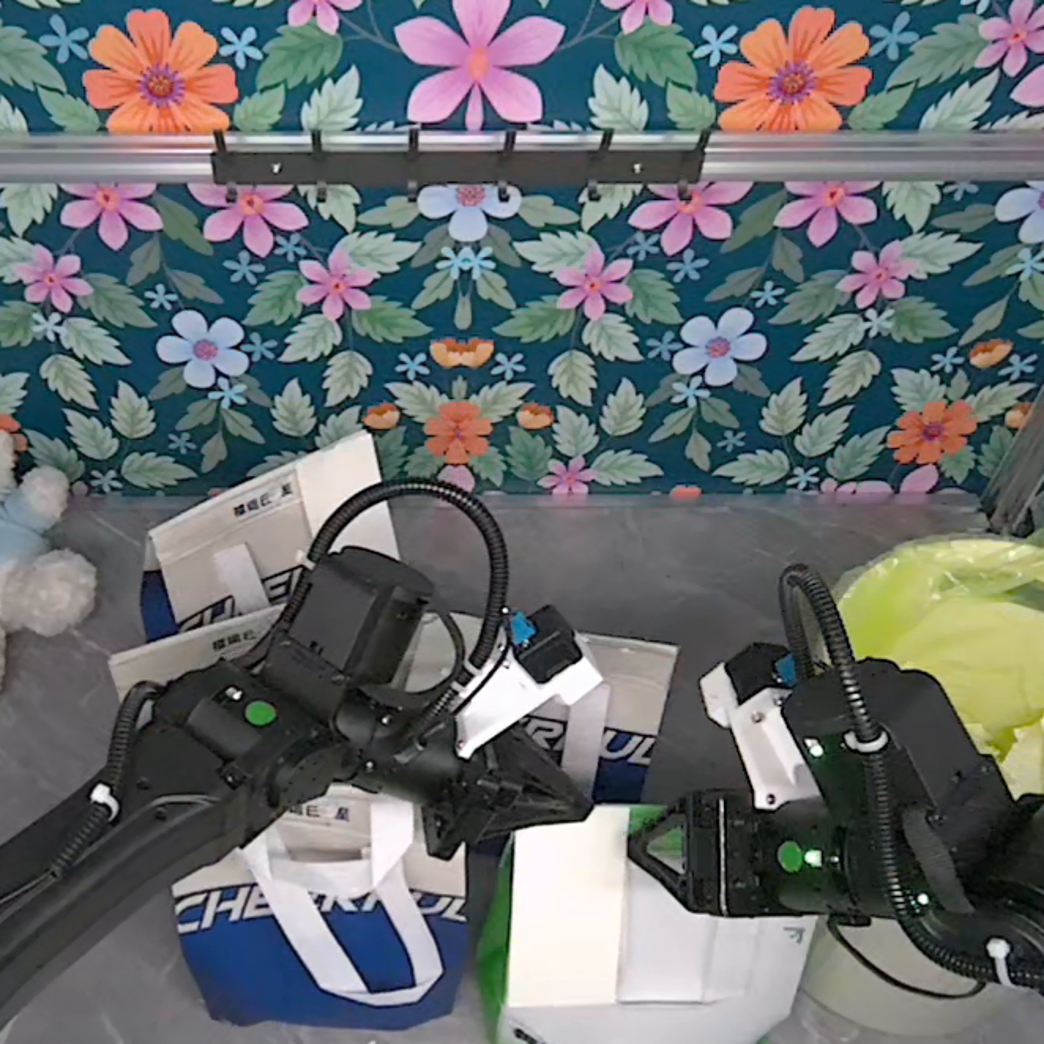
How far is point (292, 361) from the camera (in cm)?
112.3
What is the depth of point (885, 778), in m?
0.498
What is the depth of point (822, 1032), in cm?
87.9
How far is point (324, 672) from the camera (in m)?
0.607
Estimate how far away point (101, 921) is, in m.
0.506
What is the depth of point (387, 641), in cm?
61.5
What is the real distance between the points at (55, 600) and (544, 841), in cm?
50.3
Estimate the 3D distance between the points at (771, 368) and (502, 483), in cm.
29.6
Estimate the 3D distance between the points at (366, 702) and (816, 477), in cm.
78.6
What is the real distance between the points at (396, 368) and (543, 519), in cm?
22.5
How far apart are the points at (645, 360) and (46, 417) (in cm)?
60.6
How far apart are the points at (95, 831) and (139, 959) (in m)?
0.455
